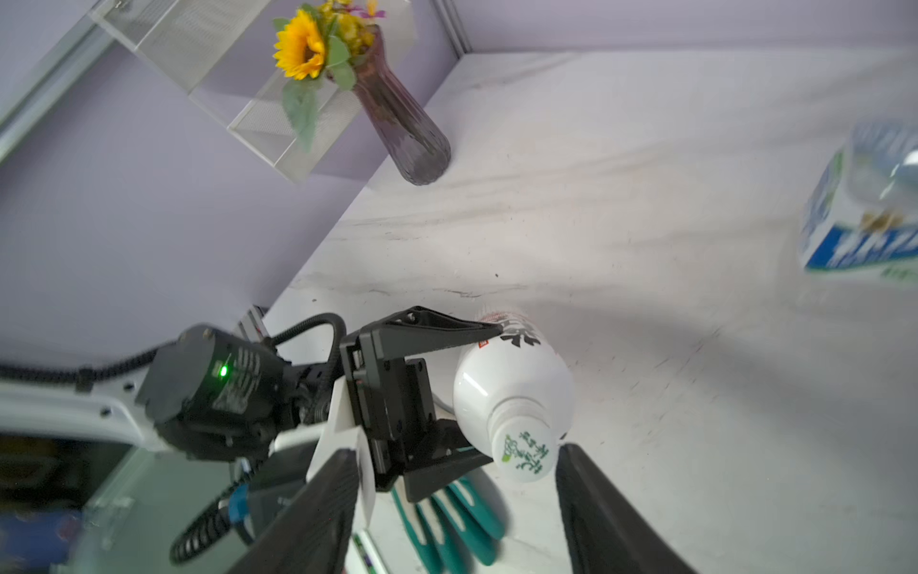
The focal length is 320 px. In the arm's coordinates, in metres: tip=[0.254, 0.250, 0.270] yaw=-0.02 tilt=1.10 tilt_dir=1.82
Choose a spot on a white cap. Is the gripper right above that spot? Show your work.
White cap: pixel (524, 443)
Where the gripper would land: (589, 492)
Error right in the image ≈ 0.004 m
Error up in the image ≈ 0.012 m
Image right, in the arm's axes = (cos(yaw), sin(yaw)) = (cos(-0.02), sin(-0.02)) = (1.000, -0.020)
Image up, in the arm's axes = (-sin(yaw), cos(yaw)) = (0.020, 1.000)
Move = error right · image right + error up · image up = 0.004 · (1.000, -0.020) + 0.012 · (0.020, 1.000) = (0.004, 0.012) m
Goal = tip + move = (0.254, 0.250) + (0.004, 0.012) = (0.258, 0.262) m
Length of the move = √(0.004² + 0.012²) = 0.013 m
Lined up (within 0.02 m)? 0.013 < 0.02, so yes
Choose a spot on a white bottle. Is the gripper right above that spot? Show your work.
White bottle: pixel (514, 379)
Where the gripper would land: (589, 492)
Error right in the image ≈ -0.004 m
Error up in the image ≈ 0.045 m
Image right, in the arm's axes = (cos(yaw), sin(yaw)) = (cos(-0.02), sin(-0.02)) = (1.000, -0.020)
Image up, in the arm's axes = (-sin(yaw), cos(yaw)) = (0.020, 1.000)
Move = error right · image right + error up · image up = -0.004 · (1.000, -0.020) + 0.045 · (0.020, 1.000) = (-0.003, 0.045) m
Goal = tip + move = (0.254, 0.250) + (-0.003, 0.045) = (0.251, 0.295) m
Length of the move = √((-0.003)² + 0.045²) = 0.045 m
Lined up (within 0.02 m)? 0.045 ≥ 0.02, so no
